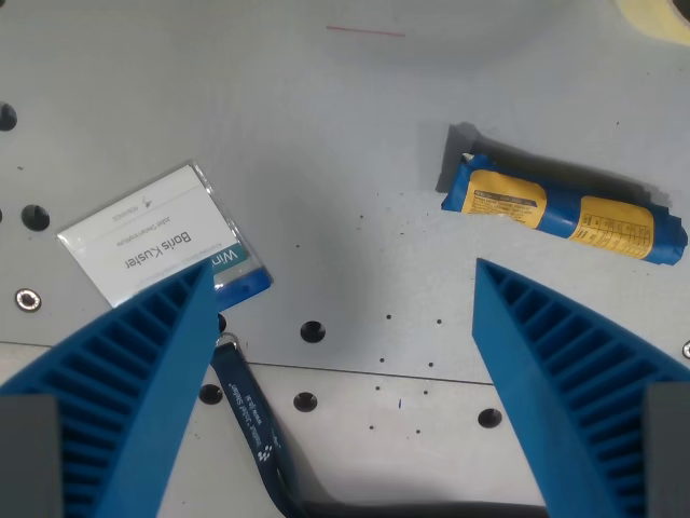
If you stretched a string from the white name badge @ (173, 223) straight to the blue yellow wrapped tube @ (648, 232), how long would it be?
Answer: 0.301 meters
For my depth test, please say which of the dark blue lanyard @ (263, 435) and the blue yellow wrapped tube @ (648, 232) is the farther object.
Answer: the dark blue lanyard
